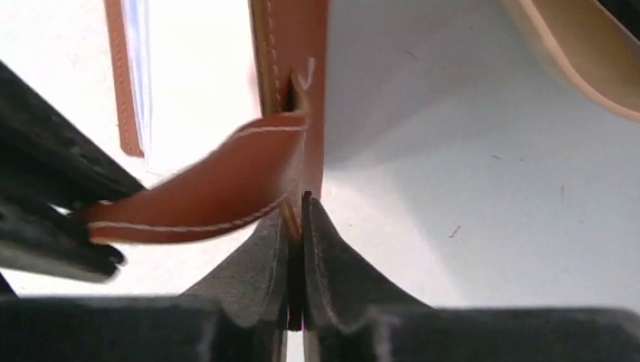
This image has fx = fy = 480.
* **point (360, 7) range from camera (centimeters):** 17.0
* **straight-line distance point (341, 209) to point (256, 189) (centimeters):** 11.2
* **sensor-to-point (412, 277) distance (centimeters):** 20.1
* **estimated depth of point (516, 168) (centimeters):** 17.9
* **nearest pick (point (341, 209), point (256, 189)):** point (256, 189)
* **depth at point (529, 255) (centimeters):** 18.9
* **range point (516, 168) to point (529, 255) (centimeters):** 3.5
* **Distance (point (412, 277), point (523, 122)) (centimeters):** 7.5
